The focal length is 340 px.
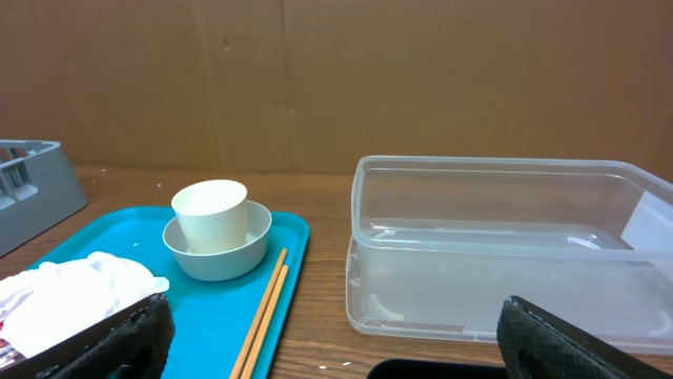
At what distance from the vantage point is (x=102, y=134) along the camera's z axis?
66.8cm

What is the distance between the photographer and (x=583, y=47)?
0.494 meters

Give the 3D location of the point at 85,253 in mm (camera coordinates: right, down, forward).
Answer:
(-310, 82, 423)

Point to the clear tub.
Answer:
(505, 253)

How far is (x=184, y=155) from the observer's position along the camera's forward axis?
66.7cm

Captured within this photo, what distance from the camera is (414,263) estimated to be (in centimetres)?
27.1

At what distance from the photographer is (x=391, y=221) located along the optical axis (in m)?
0.460

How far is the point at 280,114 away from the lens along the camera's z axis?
0.601 metres

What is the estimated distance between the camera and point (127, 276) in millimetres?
328

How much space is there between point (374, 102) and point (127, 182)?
0.470 m

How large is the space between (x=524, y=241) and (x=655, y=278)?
0.519 ft

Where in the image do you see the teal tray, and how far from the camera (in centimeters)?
(137, 242), 43.9 centimeters

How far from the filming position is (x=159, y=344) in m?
0.089

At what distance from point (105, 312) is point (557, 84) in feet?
2.116

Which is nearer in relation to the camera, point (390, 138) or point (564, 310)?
point (564, 310)

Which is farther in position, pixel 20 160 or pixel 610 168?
pixel 20 160

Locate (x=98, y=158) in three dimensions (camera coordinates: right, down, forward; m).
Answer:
(-0.484, -0.061, 0.697)

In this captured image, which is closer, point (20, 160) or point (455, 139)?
point (20, 160)

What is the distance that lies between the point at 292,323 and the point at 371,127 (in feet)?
1.215
